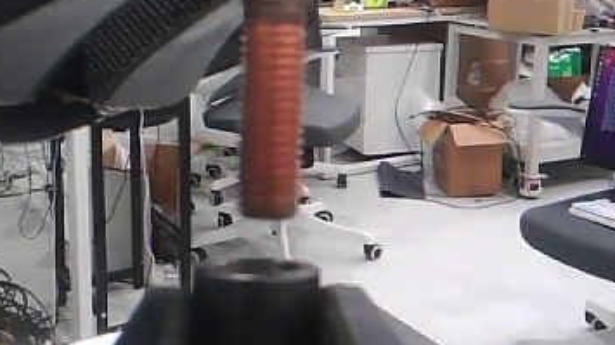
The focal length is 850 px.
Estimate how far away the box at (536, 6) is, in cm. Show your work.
Actual span ≈ 33.5 cm
Edge pixels: (489, 6), (574, 6)
Apparent span = 574 - 489 = 85 px
Depth = focal length · actual span / apparent span = 850 · 33.5 / 85 = 335.0 cm
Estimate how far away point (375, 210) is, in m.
3.250
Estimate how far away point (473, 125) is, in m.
3.455
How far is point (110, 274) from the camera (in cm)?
254.9
